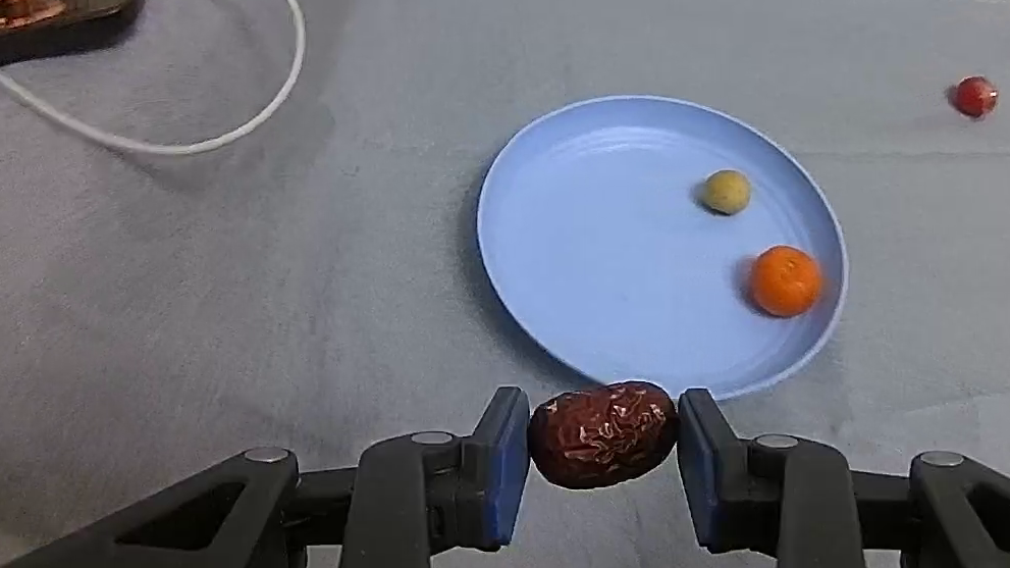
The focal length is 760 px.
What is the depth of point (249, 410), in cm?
26.7
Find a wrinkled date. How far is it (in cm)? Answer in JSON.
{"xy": [602, 432], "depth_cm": 13.4}
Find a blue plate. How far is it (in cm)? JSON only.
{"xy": [590, 247], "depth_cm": 40.6}
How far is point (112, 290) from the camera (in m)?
0.22
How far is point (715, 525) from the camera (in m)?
0.10
